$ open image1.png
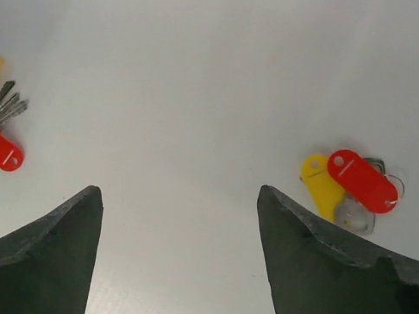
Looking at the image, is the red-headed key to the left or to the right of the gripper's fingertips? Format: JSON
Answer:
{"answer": "right"}
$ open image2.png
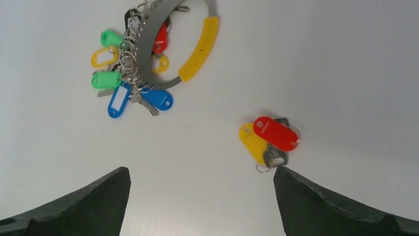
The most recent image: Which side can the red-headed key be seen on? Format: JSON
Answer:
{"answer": "right"}
